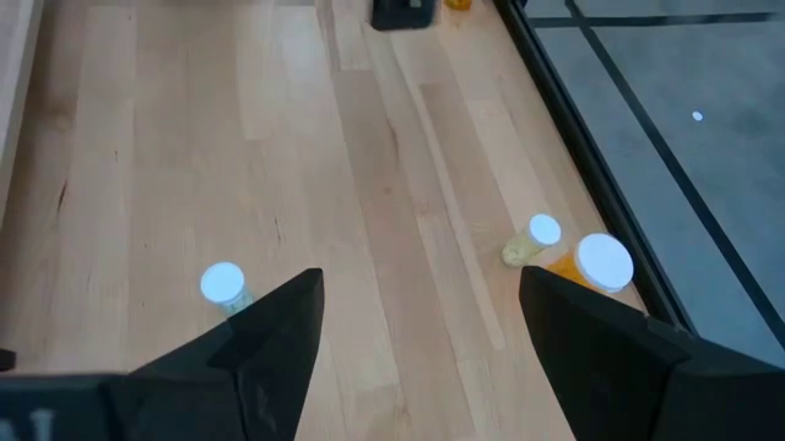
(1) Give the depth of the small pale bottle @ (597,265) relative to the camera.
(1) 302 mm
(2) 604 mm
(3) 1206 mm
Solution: 1
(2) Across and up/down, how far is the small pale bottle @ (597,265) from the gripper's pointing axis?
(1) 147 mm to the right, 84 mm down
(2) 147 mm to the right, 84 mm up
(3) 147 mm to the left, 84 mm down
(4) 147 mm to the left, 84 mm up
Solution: 1
